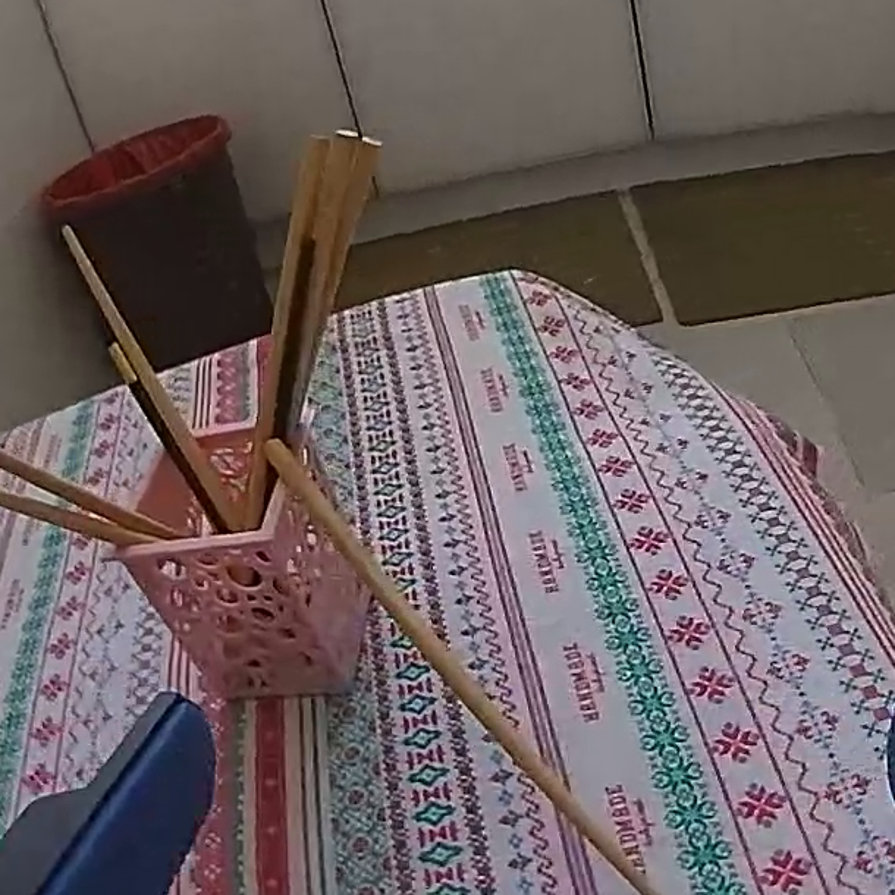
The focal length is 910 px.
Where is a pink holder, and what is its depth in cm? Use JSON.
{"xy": [263, 612], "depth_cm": 34.5}
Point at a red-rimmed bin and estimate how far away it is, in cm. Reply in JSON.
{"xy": [157, 201], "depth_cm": 94.6}
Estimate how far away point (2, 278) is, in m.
0.909
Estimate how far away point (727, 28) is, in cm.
113.0
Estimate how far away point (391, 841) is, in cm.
31.9
